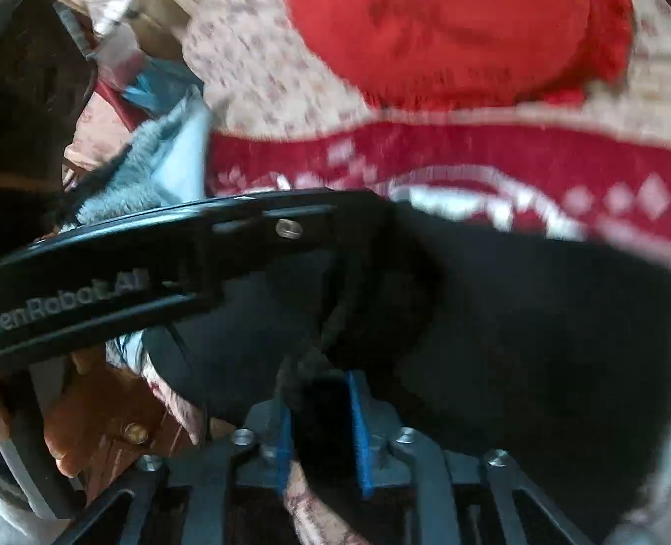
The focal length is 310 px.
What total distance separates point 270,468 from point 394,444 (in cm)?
3.4

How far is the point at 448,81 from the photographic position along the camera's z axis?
0.856ft

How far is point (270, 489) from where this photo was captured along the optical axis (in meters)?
0.059

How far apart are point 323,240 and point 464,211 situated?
0.110 m

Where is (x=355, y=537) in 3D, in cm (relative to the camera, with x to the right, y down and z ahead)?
(1.3, 13.4, 11.2)

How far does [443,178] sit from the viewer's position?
19.3 cm

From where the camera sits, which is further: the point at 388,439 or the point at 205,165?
the point at 205,165

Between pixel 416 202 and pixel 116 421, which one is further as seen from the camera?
pixel 116 421

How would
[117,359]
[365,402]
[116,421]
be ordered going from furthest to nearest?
1. [116,421]
2. [117,359]
3. [365,402]

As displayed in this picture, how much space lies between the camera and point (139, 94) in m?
0.692

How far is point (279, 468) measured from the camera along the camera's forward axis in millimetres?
67

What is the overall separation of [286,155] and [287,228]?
34.0 cm

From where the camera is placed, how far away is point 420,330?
0.134 metres

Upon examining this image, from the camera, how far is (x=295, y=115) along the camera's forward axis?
20.15 inches

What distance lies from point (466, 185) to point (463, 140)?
0.060 meters

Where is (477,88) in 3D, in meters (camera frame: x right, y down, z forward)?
(0.149, -0.194, 0.251)

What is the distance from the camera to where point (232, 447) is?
7.0cm

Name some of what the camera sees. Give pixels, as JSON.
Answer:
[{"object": "pants", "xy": [537, 325]}]
